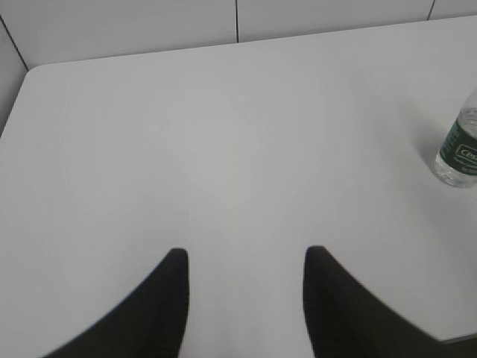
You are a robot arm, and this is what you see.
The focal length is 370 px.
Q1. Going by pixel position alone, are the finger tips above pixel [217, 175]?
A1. no

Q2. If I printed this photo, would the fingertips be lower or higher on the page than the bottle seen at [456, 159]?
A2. lower

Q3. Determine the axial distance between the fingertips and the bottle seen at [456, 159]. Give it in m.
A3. 0.301 m

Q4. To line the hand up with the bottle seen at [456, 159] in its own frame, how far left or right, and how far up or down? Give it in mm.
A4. right 245 mm, down 69 mm

